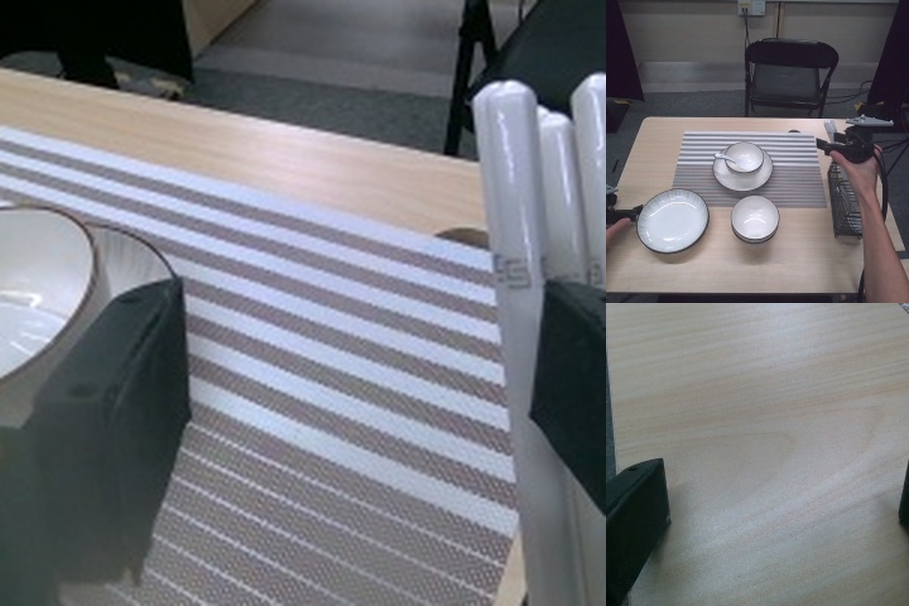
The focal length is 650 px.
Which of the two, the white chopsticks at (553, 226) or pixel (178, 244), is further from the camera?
pixel (178, 244)
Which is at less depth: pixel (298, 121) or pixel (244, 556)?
pixel (244, 556)
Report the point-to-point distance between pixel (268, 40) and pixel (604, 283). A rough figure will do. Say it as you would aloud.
seventy-nine inches
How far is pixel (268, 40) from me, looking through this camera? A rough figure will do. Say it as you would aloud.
seventy-six inches
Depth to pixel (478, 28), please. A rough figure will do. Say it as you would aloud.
thirty-five inches
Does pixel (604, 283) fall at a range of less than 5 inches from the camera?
yes
